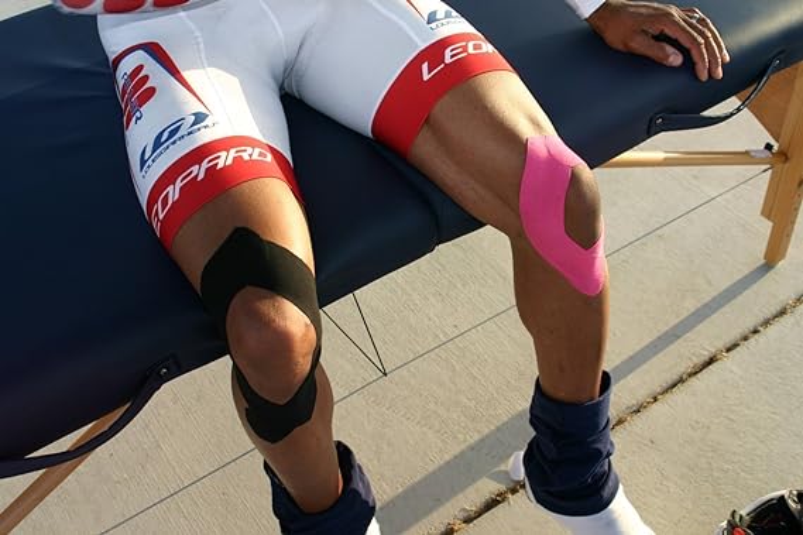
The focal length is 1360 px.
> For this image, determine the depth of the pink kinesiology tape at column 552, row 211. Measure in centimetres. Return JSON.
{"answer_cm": 149}
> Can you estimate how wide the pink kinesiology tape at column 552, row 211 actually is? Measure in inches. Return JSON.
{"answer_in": 3}
